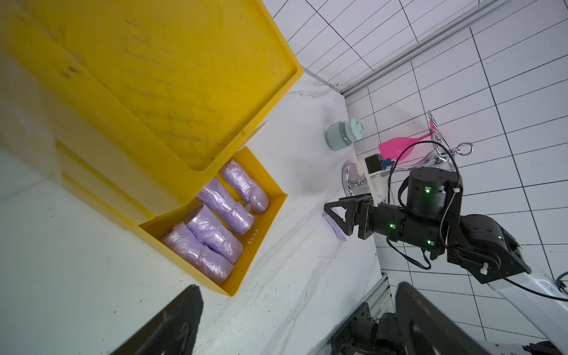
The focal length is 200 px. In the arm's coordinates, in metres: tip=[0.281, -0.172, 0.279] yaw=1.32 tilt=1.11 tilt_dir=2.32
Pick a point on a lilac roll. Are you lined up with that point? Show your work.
Lilac roll: pixel (180, 240)
Where the gripper would land if lowered vertically: (145, 273)
Error right in the image: about 0.021 m
Error up in the image: about 0.037 m
Image right, in the arm's axes = (cos(yaw), sin(yaw)) = (cos(1.32), sin(1.32)) = (0.248, 0.969)
Image up, in the arm's axes = (-sin(yaw), cos(yaw)) = (-0.969, 0.248)
Move = error right * image right + error up * image up = 0.021 * (0.248, 0.969) + 0.037 * (-0.969, 0.248) = (-0.031, 0.030) m
Target = tip + move = (0.281, -0.172) + (-0.031, 0.030) = (0.250, -0.142) m
Length of the move = sqrt((-0.031)^2 + 0.030^2) = 0.043 m
Lined up (within 0.02 m)? 0.043 >= 0.02, so no
